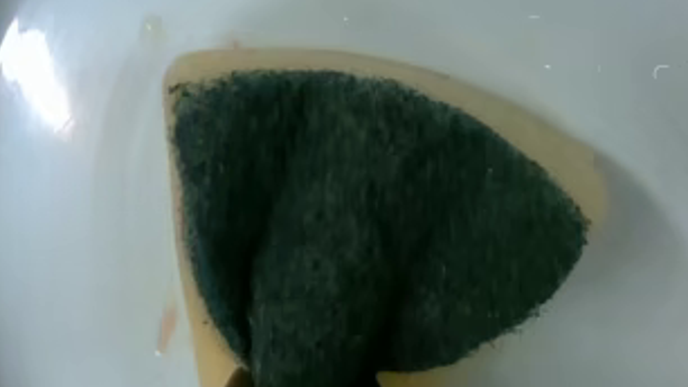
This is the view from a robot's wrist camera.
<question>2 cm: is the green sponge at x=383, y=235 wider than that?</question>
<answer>Yes</answer>
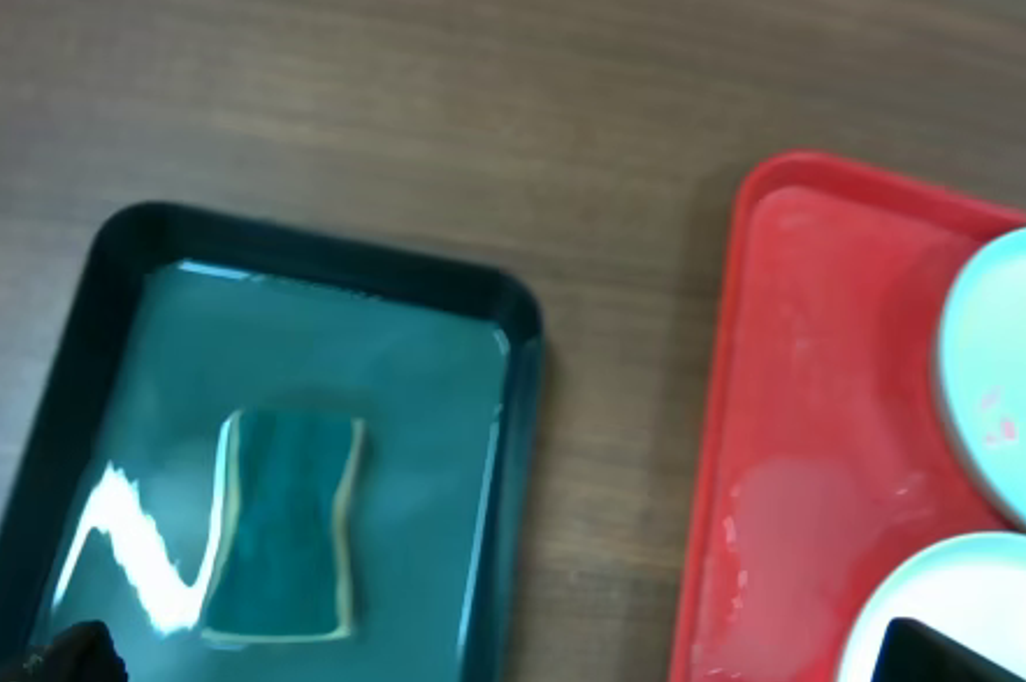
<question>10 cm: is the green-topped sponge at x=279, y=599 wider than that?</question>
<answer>No</answer>
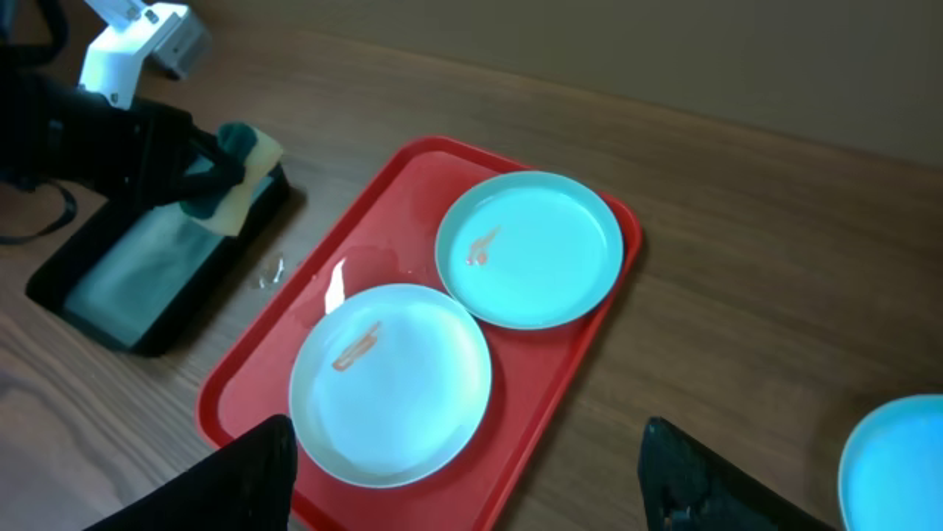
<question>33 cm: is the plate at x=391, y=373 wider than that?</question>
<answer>No</answer>
